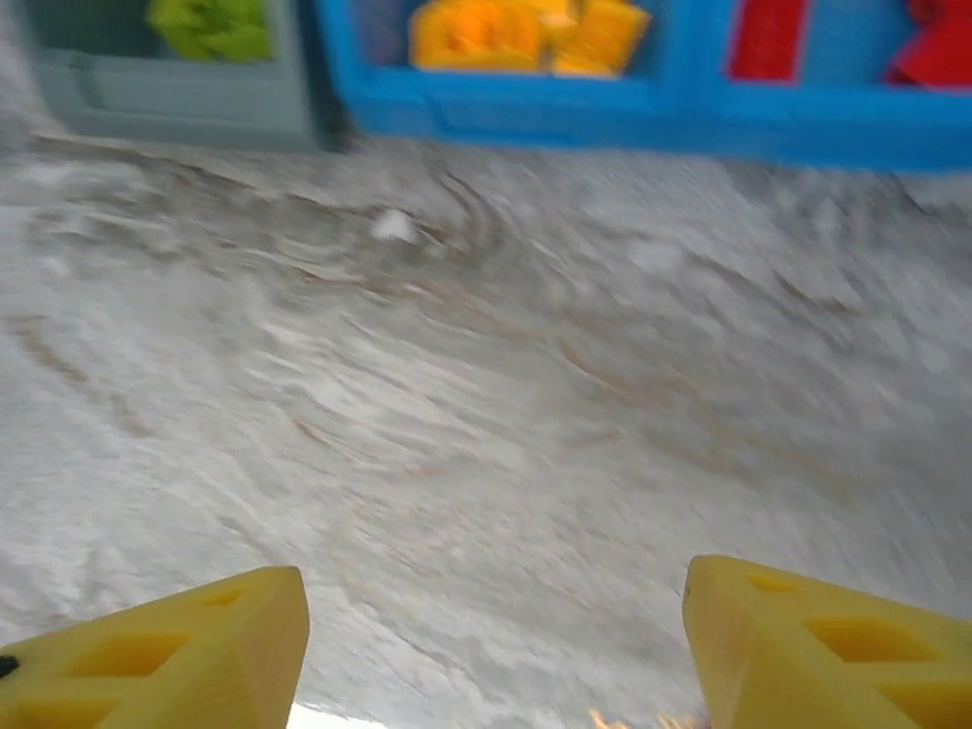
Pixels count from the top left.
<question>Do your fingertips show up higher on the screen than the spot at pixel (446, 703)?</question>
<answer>Yes.</answer>
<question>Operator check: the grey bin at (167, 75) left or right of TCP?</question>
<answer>Left, no doubt.</answer>
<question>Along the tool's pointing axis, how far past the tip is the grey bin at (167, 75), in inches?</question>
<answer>Something like 9.6 inches.</answer>
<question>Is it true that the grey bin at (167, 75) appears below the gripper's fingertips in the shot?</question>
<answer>No.</answer>
